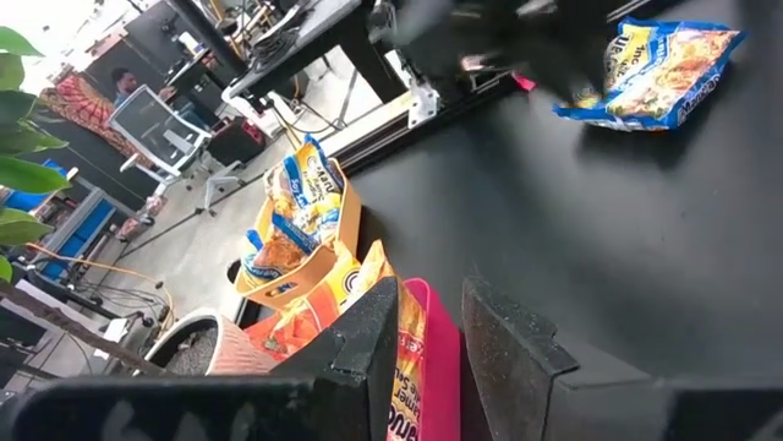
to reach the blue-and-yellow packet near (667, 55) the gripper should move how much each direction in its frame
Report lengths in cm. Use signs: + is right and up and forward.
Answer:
[24, 8, 30]
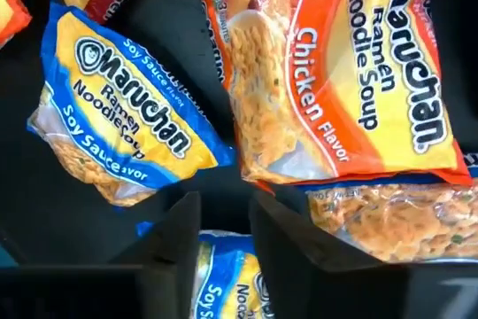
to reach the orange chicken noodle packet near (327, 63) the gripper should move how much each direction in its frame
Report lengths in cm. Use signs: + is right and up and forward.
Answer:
[5, 5, 5]
